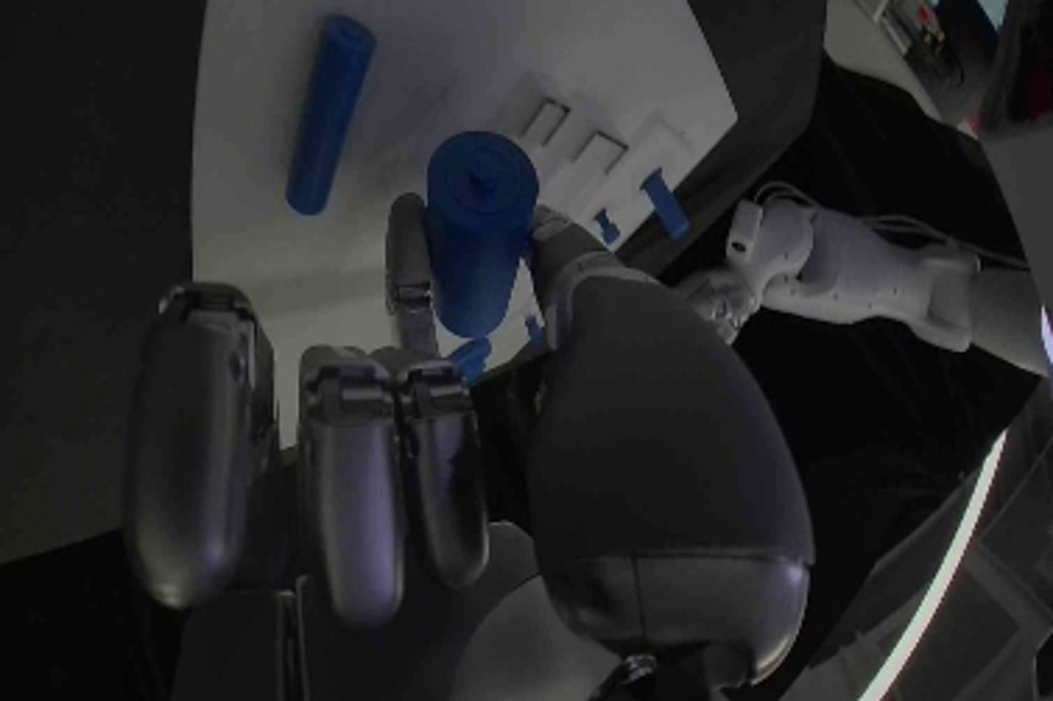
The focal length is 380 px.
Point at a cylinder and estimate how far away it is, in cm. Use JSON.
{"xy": [344, 51], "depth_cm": 8.1}
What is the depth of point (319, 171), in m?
0.103
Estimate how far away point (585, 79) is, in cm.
15.6
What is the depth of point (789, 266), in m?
0.355
